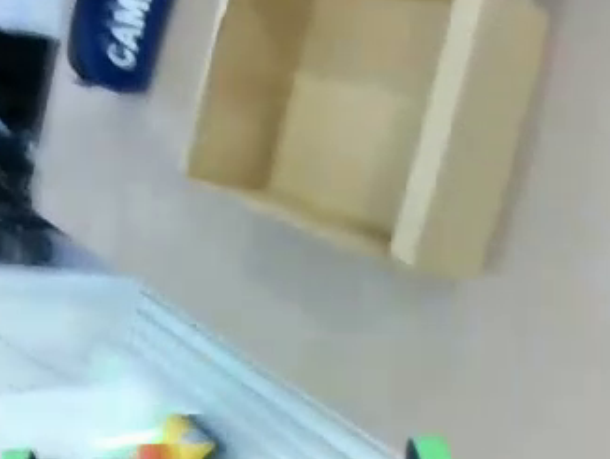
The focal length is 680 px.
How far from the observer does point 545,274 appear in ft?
1.37

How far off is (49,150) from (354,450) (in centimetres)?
60.1

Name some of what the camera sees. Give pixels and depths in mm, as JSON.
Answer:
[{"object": "box", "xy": [371, 79], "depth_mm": 528}]

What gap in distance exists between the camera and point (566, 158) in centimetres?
41.3

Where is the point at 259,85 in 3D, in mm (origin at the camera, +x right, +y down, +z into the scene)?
(-37, -123, 569)

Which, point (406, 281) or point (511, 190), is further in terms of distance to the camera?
point (406, 281)

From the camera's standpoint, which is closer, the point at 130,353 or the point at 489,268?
the point at 489,268

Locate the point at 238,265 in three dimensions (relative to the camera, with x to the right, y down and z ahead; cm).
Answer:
(-6.1, 3.3, 62.8)

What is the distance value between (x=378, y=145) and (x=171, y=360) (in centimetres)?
52.5

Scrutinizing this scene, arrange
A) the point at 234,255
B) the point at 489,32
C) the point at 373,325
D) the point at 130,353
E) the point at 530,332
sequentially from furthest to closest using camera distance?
the point at 130,353, the point at 234,255, the point at 373,325, the point at 530,332, the point at 489,32

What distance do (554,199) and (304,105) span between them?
0.24m

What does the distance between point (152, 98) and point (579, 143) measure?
49.2cm

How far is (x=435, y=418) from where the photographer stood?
0.47m

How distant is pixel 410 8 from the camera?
50.2 centimetres

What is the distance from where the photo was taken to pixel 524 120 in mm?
433

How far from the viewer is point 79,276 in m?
2.12

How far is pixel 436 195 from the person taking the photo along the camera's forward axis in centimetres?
38.6

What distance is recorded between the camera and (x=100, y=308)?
2097mm
